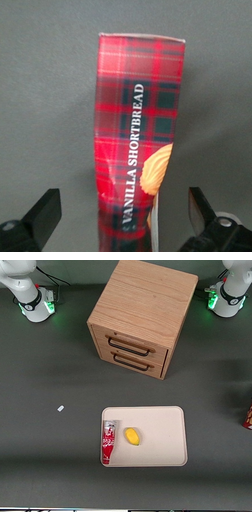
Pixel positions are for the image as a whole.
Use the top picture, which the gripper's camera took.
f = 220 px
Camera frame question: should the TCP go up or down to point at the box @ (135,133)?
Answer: up
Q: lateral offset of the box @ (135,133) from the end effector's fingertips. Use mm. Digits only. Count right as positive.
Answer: +10
